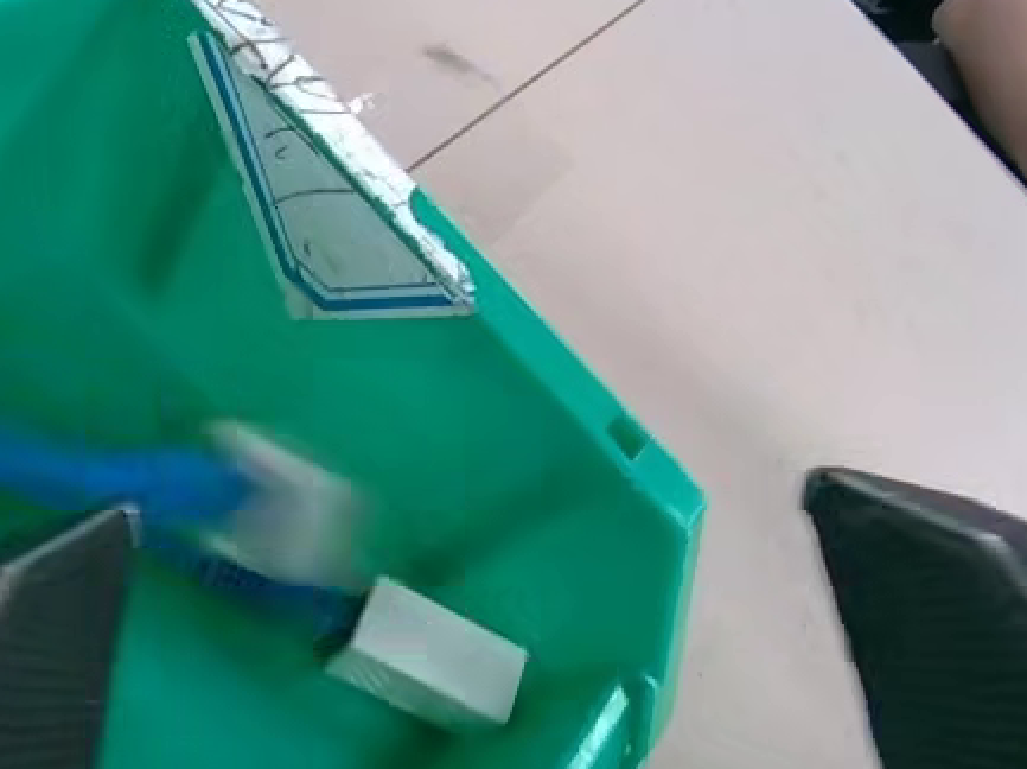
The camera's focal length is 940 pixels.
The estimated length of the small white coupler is 37 millimeters.
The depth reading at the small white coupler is 195 millimeters.
